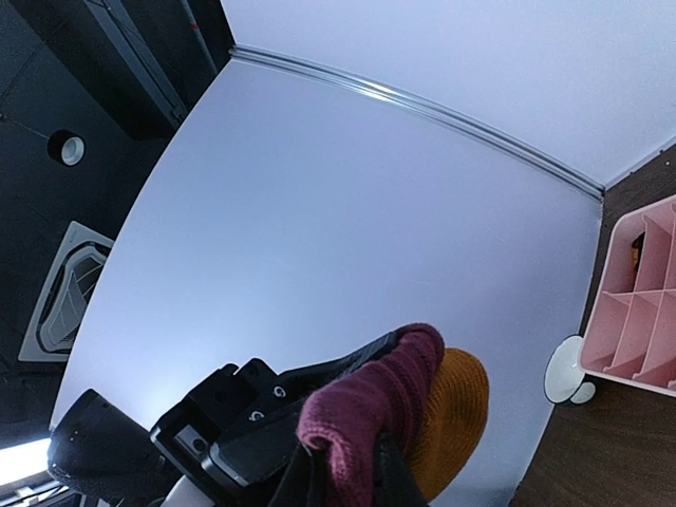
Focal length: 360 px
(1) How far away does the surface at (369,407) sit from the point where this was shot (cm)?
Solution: Roughly 8.2 cm
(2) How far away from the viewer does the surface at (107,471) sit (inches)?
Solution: Roughly 5.4 in
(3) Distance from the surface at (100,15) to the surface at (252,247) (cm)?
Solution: Roughly 216.8 cm
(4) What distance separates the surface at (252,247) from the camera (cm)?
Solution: Roughly 67.0 cm
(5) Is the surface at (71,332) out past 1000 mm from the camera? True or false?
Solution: True
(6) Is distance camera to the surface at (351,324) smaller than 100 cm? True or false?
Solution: True
